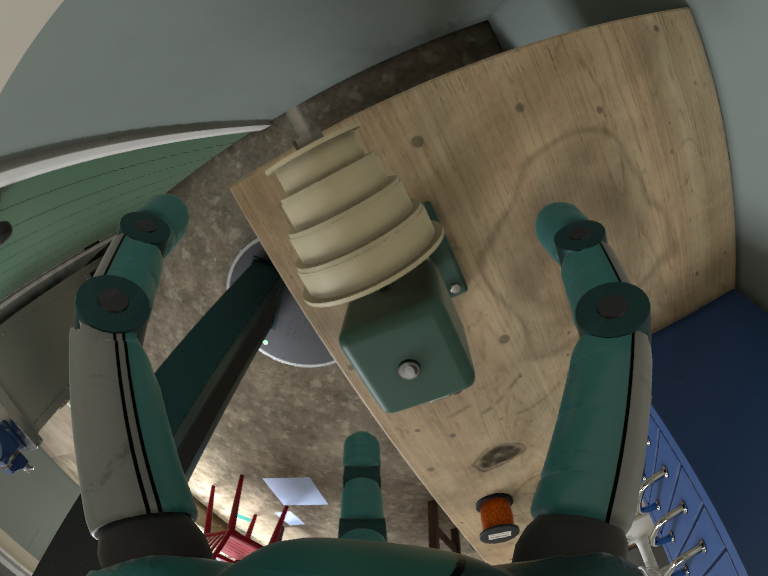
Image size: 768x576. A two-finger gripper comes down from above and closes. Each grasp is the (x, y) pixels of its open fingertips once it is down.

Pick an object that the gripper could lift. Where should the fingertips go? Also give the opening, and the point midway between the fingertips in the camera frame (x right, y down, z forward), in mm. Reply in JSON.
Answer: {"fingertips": [[475, 526], [519, 517]], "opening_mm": 90, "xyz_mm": [224, 463, 604]}

